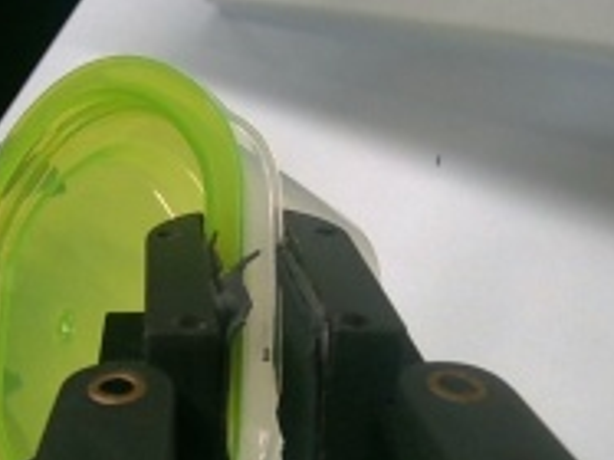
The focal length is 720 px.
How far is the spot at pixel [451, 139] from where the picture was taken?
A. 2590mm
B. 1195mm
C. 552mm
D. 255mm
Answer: D. 255mm
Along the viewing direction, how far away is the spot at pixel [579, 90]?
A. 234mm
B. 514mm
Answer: A. 234mm
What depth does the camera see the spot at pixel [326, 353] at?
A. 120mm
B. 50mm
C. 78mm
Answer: C. 78mm
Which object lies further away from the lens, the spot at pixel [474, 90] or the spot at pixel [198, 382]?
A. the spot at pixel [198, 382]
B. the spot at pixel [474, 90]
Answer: B. the spot at pixel [474, 90]
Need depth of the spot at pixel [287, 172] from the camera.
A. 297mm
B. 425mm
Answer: A. 297mm
